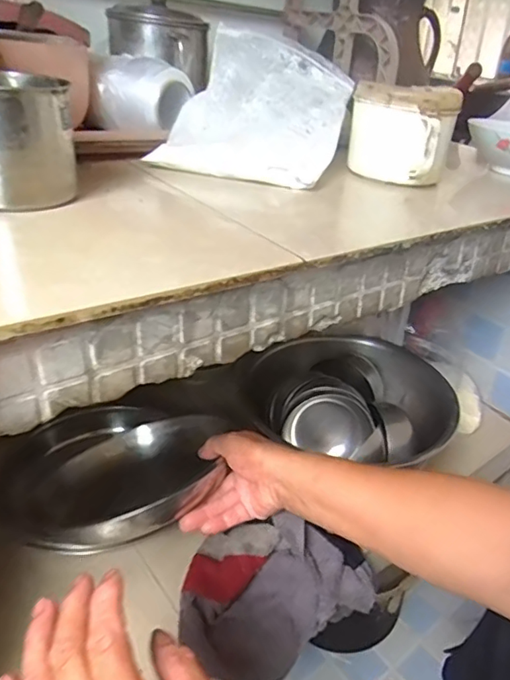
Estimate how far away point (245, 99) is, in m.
0.514
